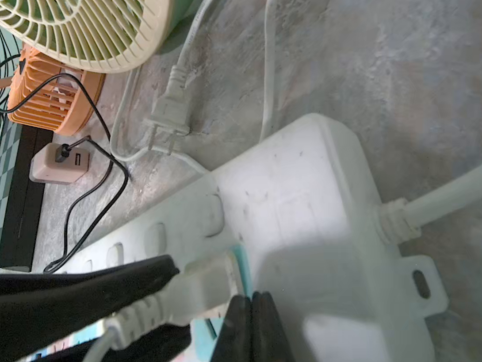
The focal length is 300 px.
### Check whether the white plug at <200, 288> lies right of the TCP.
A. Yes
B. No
B. No

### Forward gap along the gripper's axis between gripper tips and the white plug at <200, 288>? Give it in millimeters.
11 millimeters

